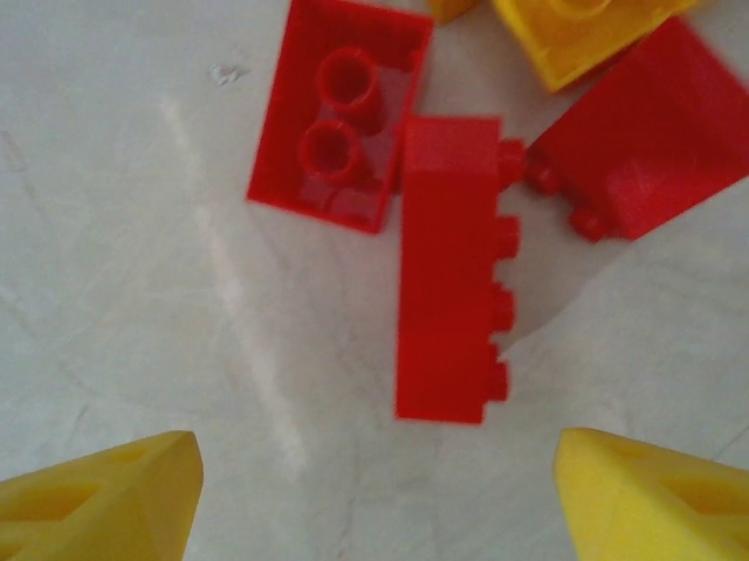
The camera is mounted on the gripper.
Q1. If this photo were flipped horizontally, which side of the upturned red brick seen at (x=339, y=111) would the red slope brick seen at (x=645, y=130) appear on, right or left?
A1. Left

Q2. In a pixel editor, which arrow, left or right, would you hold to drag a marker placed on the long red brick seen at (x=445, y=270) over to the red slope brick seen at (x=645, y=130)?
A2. Right

